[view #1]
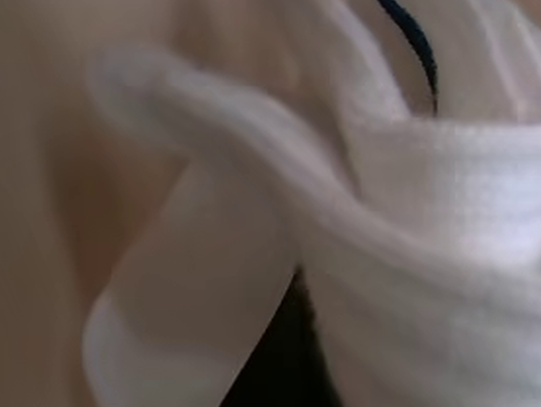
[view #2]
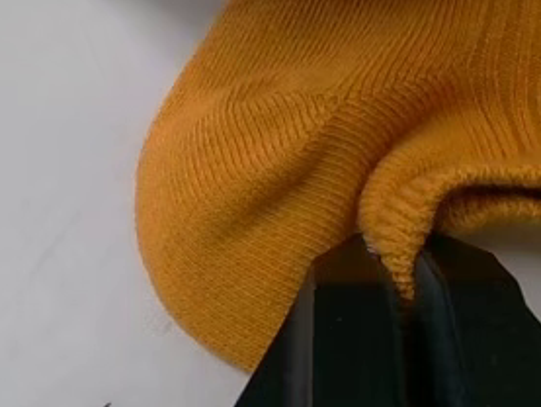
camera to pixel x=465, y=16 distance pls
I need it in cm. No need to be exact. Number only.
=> 11
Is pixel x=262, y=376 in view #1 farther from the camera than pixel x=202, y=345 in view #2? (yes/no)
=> No.
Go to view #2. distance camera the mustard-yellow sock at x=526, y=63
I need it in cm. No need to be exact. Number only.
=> 11
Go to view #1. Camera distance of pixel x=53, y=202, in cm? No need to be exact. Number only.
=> 14
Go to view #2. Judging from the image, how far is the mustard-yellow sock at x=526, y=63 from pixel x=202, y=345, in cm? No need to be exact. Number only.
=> 6
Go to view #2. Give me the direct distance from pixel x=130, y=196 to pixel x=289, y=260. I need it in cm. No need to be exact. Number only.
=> 3
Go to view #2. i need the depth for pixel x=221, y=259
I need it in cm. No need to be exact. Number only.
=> 10
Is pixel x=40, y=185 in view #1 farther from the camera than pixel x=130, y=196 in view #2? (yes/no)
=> Yes.
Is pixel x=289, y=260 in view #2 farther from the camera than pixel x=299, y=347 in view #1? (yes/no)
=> Yes.
